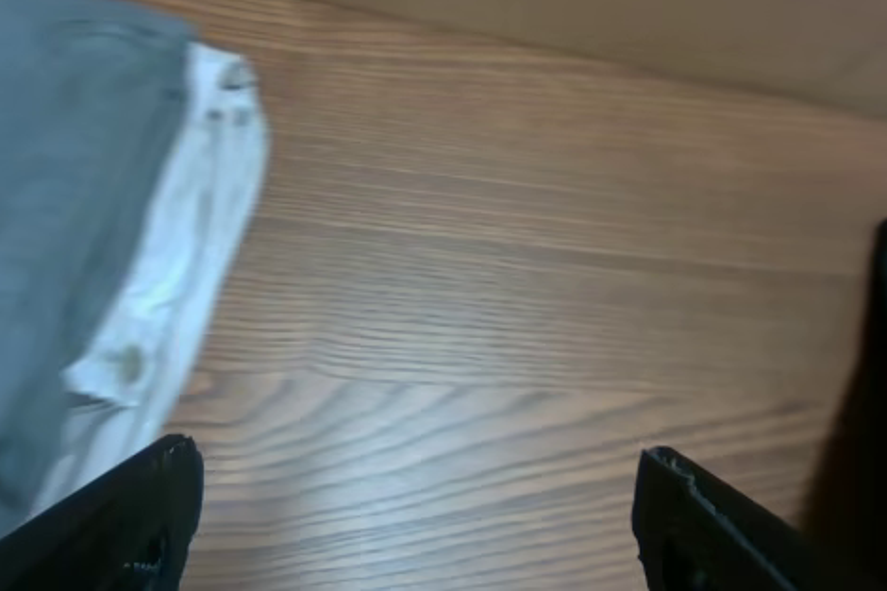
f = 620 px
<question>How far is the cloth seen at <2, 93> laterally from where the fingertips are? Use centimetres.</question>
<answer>Left: 16.2 centimetres.</answer>
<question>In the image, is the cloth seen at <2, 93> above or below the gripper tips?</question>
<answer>Above.</answer>
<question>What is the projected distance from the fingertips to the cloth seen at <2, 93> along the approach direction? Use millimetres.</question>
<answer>166 millimetres.</answer>
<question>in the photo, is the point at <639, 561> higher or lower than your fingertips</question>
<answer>Lower.</answer>
